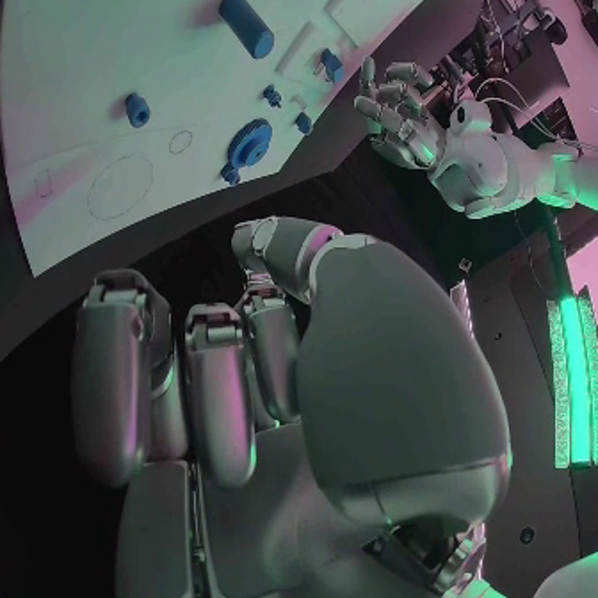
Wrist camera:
Q: I want to know how far the point at (492, 237) is from the camera. (Unit: mm) Return JSON.
A: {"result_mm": 2141}
Q: I want to know how far the point at (246, 63) is from the camera. (Unit: mm) Return JSON.
A: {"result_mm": 158}
Q: I want to know how far the point at (180, 202) is from the camera. (Unit: mm) Return JSON.
A: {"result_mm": 266}
Q: I want to know how far the point at (271, 98) is from the camera. (Unit: mm) Return JSON.
A: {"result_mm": 209}
Q: I want to know how far the point at (123, 109) is from the camera. (Unit: mm) Return JSON.
A: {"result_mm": 104}
Q: I want to know how far the point at (511, 244) is from the camera. (Unit: mm) Return JSON.
A: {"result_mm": 2047}
Q: How far are the point at (246, 63) and the point at (123, 109) from each other in mm? Return JSON.
A: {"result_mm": 105}
